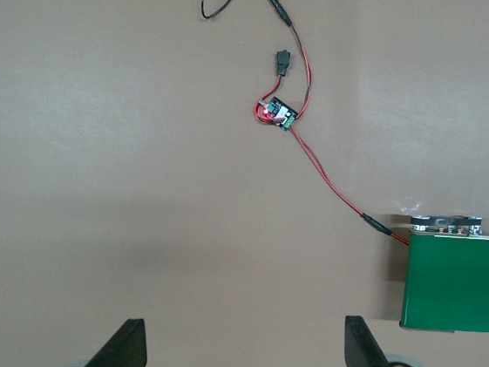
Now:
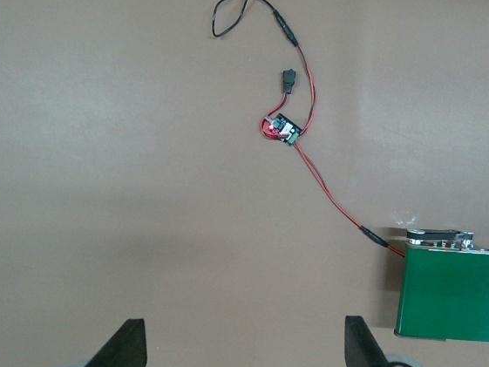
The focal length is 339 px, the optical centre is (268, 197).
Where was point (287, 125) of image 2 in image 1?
[282, 108]
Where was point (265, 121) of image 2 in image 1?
[259, 105]
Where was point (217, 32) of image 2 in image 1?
[207, 14]
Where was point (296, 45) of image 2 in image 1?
[290, 25]
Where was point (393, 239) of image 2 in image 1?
[397, 226]
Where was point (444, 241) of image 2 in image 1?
[450, 227]
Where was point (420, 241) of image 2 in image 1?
[425, 227]
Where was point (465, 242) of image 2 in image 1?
[474, 228]
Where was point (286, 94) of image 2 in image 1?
[280, 77]
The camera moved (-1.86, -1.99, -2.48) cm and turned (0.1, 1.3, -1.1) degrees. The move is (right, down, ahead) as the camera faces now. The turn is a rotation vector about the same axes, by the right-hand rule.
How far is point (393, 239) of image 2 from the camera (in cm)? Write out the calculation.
Same point in image 1: (397, 226)
Lens distortion: small
Corrected for the turn = (397, 226) rotated by (-0.1, -1.3, 1.1) degrees = (388, 229)
Shift in y = 229 - 239 = -10 px
Pixels from centre = 229 - 197 = 32 px
Depth = (focal length × move down - pixels from centre × move ahead) / shift = (339 × (-1.99) - 32 × (-2.48)) / (-10) = (-674.61 - (-79.36)) / (-10) = -595.25 / (-10) = 59.5 cm
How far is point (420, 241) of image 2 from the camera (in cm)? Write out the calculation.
Same point in image 1: (425, 227)
Lens distortion: small
Corrected for the turn = (425, 227) rotated by (-0.1, -1.3, 1.1) degrees = (415, 230)
Shift in y = 230 - 241 = -11 px
Pixels from centre = 230 - 197 = 33 px
Depth = (focal length × move down - pixels from centre × move ahead) / shift = (339 × (-1.99) - 33 × (-2.48)) / (-11) = (-674.61 - (-81.84)) / (-11) = -592.77 / (-11) = 53.9 cm
